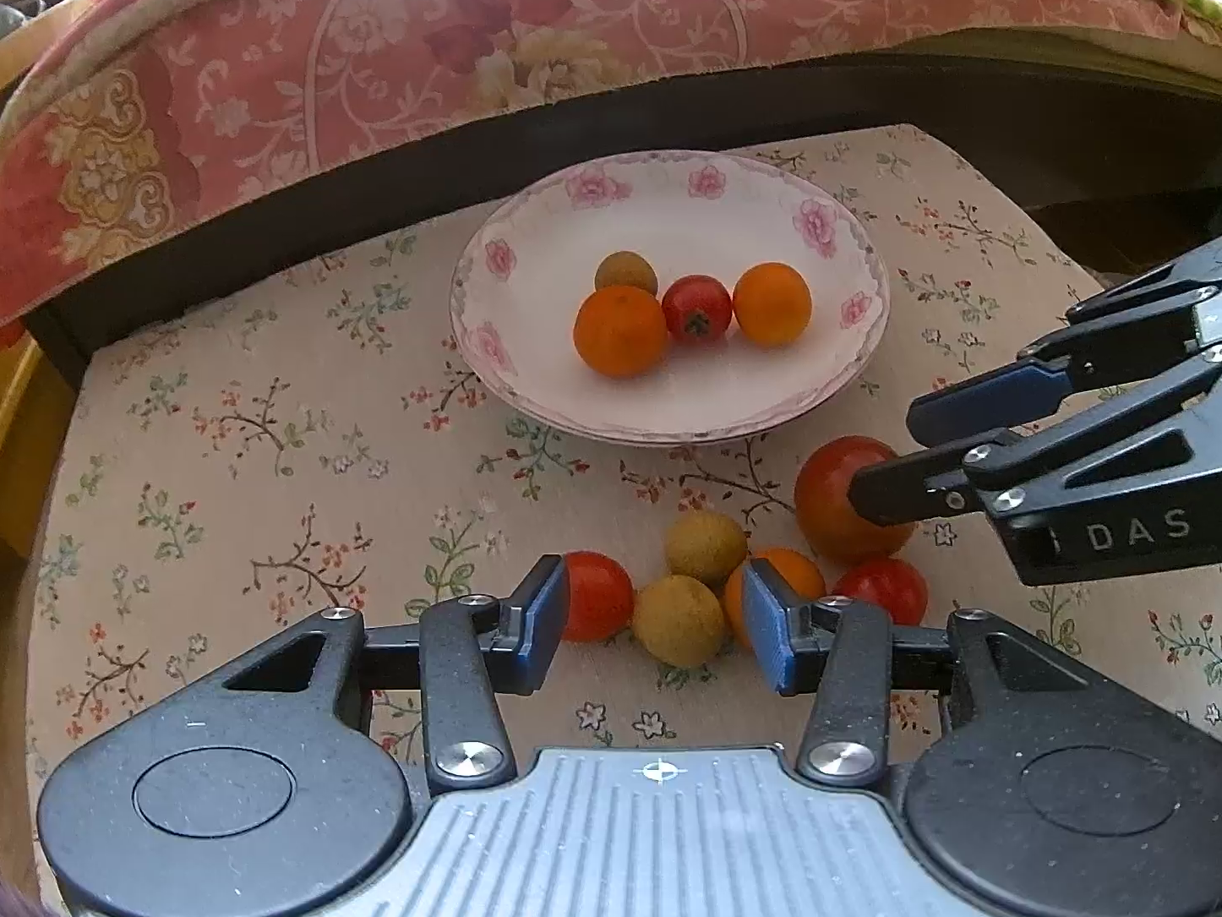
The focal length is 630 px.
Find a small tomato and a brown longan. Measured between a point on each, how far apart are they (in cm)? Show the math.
Small tomato: at (697, 307), depth ≈ 24.3 cm
Brown longan: at (626, 270), depth ≈ 25.7 cm
Offset in the image plane ≈ 3.4 cm
Depth offset = 25.7 - 24.3 = 1.4 cm
Straight-line distance = √(offset in the image plane² + depth offset²) = √(3.4² + 1.4²) = 3.7 cm
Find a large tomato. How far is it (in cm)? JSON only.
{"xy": [830, 497], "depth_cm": 19.2}
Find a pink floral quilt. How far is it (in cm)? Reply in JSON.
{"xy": [491, 25], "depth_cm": 27.3}
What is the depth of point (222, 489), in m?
0.226
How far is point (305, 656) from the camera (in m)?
0.084
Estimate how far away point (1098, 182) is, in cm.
51.1
